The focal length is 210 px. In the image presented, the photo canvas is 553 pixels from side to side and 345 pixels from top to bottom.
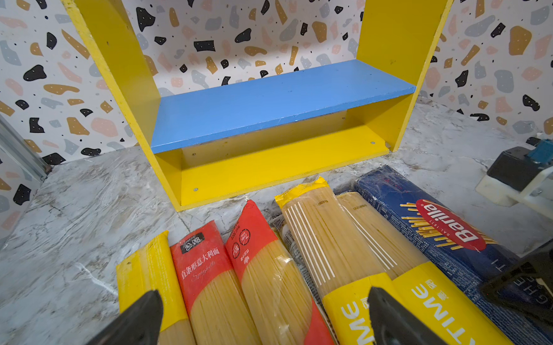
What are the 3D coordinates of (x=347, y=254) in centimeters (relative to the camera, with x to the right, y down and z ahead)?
(8.2, 9.0, 24.7)

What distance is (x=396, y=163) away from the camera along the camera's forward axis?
0.487m

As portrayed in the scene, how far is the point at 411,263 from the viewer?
258 millimetres

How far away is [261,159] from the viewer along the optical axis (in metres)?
0.506

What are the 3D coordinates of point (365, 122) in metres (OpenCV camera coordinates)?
(0.233, -0.121, 0.581)

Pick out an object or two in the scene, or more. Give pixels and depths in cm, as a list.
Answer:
- red packs [210, 278]: 28.6 cm

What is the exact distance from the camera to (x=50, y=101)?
50.8 centimetres

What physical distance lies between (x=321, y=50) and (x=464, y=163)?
483 millimetres

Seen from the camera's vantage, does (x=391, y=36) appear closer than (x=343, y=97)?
No

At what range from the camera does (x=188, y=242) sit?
0.331m

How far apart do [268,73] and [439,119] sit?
0.496 meters

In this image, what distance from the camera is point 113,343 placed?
0.061 meters

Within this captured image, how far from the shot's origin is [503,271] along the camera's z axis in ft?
0.761

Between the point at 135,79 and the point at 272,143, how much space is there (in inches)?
12.31

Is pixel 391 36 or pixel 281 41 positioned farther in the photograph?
pixel 281 41

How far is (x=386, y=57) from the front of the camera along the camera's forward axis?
0.470m

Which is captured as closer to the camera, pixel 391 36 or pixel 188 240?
pixel 188 240

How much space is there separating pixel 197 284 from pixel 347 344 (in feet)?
0.652
